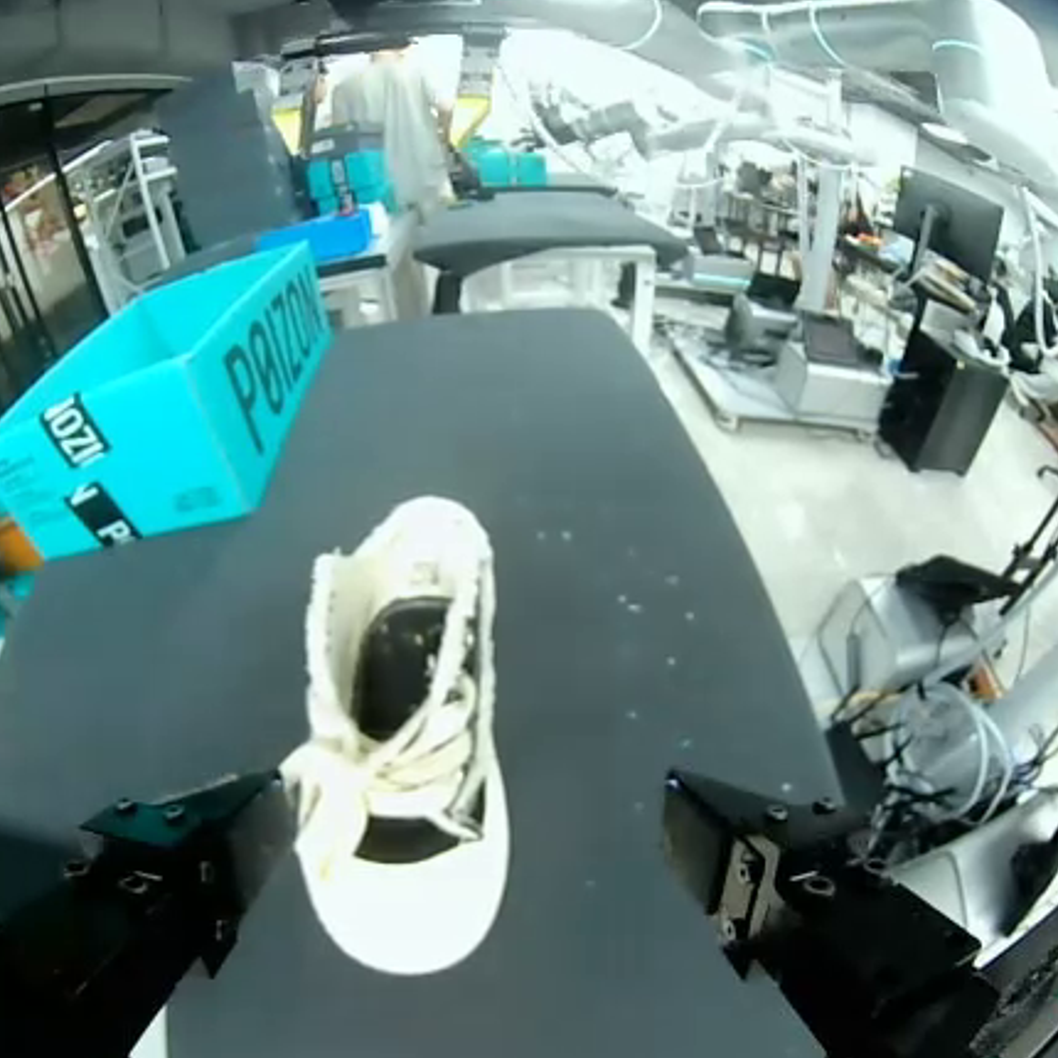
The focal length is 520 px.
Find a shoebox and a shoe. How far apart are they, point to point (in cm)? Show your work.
Shoebox: at (153, 431), depth: about 33.5 cm
Shoe: at (394, 776), depth: about 18.0 cm
Difference across the image: about 29.3 cm
Depth difference = 33.5 - 18.0 = 15.5 cm
Total distance = sqrt(difference across the image^2 + depth difference^2) = sqrt(29.3^2 + 15.5^2) = 33.1 cm
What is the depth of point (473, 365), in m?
0.558
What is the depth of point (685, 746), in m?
0.263
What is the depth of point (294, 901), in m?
0.223
